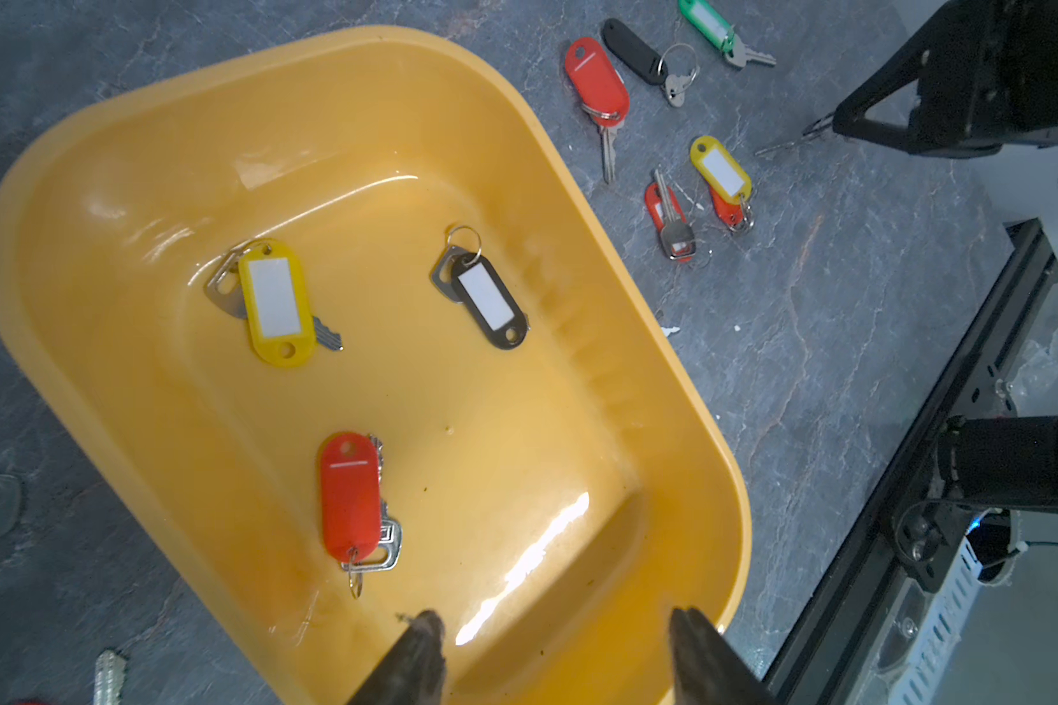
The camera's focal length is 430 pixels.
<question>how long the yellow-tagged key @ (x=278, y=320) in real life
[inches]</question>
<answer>2.0 in.</answer>
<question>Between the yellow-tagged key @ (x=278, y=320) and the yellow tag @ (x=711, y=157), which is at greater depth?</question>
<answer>The yellow tag.</answer>
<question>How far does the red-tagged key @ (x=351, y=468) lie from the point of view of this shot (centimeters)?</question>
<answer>17.8 cm.</answer>
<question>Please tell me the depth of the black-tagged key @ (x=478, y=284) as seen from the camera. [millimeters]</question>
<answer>208 mm.</answer>
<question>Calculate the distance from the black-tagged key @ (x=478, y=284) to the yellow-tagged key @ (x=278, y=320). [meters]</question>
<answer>0.085 m.</answer>
